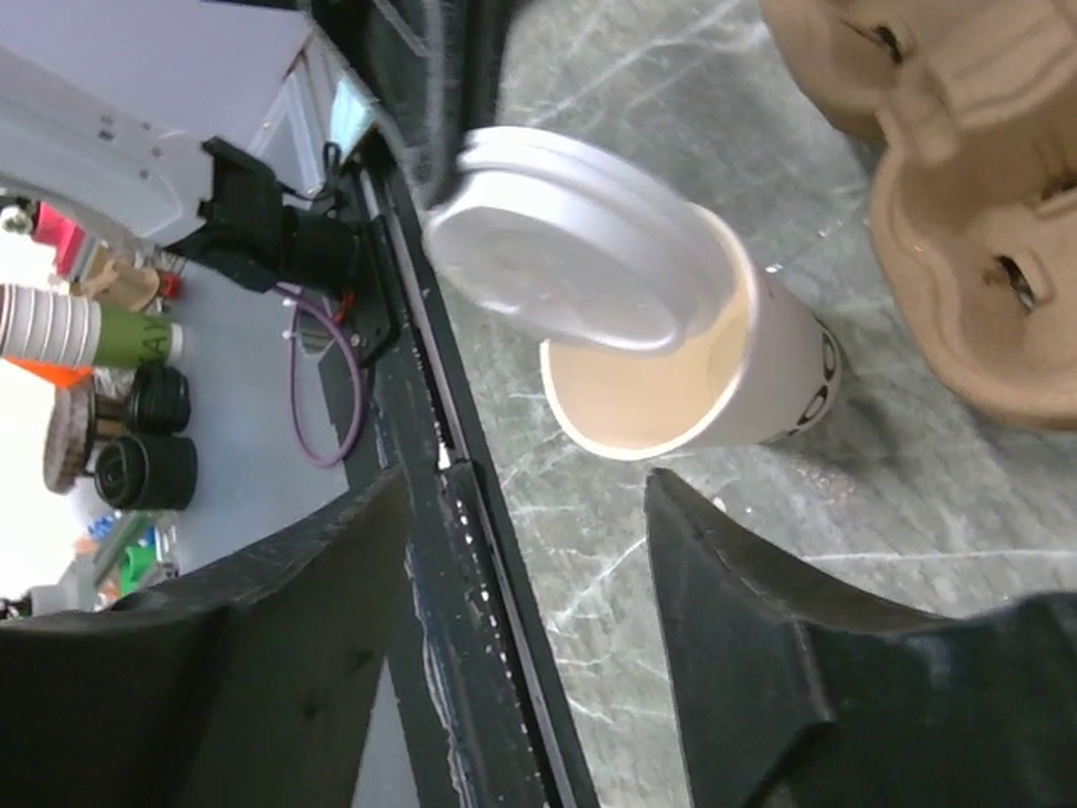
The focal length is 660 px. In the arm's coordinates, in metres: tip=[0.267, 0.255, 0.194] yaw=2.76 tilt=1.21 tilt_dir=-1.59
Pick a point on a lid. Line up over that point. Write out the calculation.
Lid: at (556, 234)
Spot straight below the gripper: (834, 503)
Offset right in the image ≈ 0.008 m (measured parallel to the ground, though from here the point appears left of the landing spot)
Offset up in the image ≈ 0.058 m
Image right, in the arm's axes = (cos(yaw), sin(yaw)) = (cos(2.76), sin(2.76)) = (-0.928, 0.372)
Image up, in the arm's axes = (-sin(yaw), cos(yaw)) = (-0.372, -0.928)
Move = offset right × image right + offset up × image up = 0.008 × (-0.928, 0.372) + 0.058 × (-0.372, -0.928) = (-0.029, -0.051) m
Goal = tip + move = (0.267, 0.255) + (-0.029, -0.051) = (0.238, 0.204) m
Distance to move = √((-0.029)² + (-0.051)²) = 0.059 m
Lined up before moving (within 0.02 m)? 0.059 ≥ 0.02, so no
